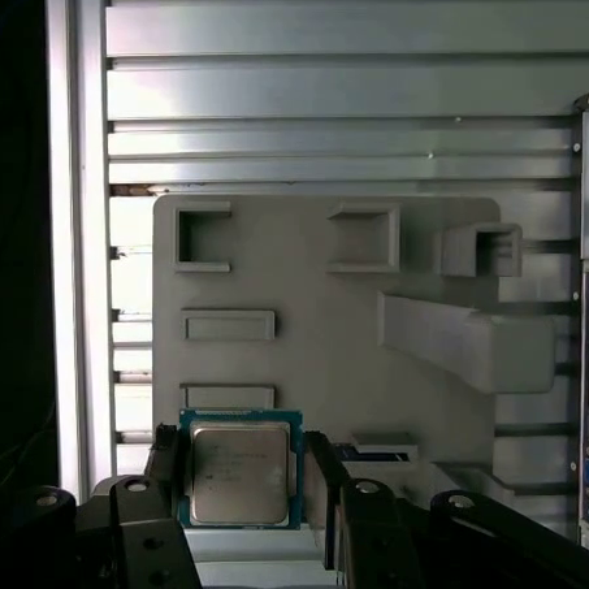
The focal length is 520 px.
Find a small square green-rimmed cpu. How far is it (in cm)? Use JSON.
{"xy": [242, 475], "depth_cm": 15.5}
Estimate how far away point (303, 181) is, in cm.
32.8
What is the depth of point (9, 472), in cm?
119.0
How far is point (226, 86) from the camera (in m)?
0.324
